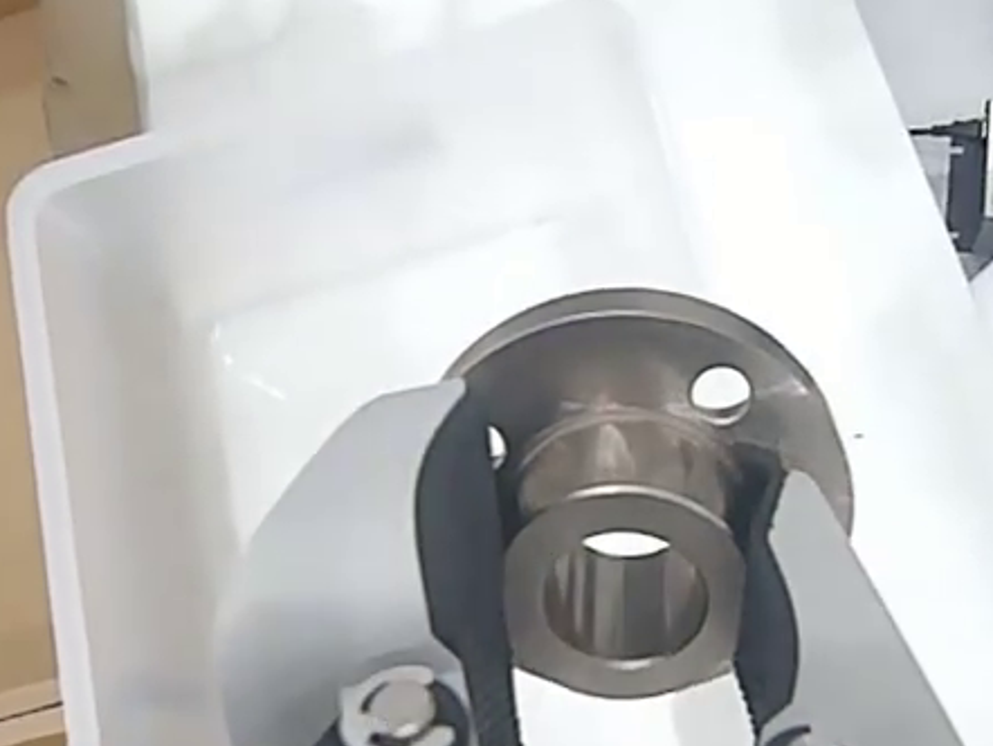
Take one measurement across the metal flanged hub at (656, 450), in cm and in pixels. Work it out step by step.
Actual size ≈ 4.7 cm
Edge pixels: (622, 291), (705, 678)
Size in the image = √((705 - 622)² + (678 - 291)²) = 396 px
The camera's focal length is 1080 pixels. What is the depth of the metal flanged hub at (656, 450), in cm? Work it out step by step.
Depth = focal length · actual size / size in the image = 1080 · 4.7 / 396 = 12.8 cm
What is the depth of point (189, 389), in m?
0.393
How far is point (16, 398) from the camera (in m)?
0.411
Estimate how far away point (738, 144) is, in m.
0.395
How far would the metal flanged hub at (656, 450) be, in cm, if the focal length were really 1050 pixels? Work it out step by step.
Depth = focal length · actual size / size in the image = 1050 · 4.7 / 396 = 12.5 cm
